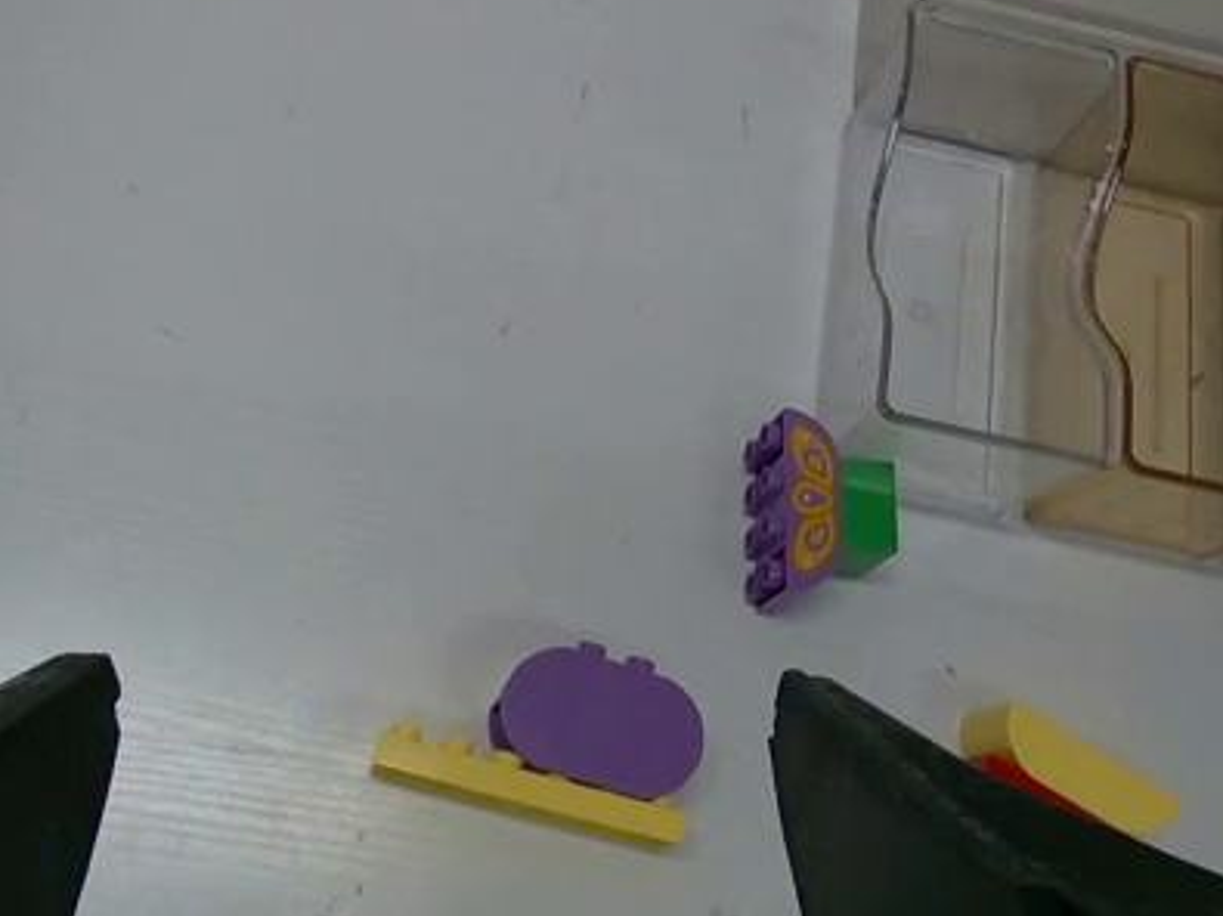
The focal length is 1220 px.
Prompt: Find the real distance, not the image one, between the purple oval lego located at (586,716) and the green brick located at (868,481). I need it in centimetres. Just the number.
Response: 12.5

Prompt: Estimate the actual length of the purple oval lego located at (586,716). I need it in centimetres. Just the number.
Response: 6.2

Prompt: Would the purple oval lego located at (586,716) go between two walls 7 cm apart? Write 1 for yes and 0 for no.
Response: 1

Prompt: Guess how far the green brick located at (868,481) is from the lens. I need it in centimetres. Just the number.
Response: 39.9

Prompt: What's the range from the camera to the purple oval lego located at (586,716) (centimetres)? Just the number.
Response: 36.6

